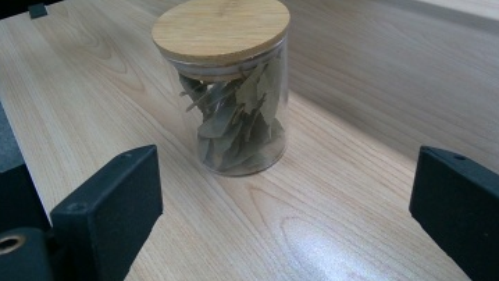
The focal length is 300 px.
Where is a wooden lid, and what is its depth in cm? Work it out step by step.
Pixel: (221, 28)
Edge pixels: (153, 28), (285, 28)
Size in the image = 285 − 153 = 132 px
Physical size ≈ 6.4 cm
Depth = focal length × physical size / size in the image = 300 × 6.4 / 132 = 14.5 cm
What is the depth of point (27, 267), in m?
0.052
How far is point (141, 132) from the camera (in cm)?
22.1
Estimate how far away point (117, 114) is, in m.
0.239
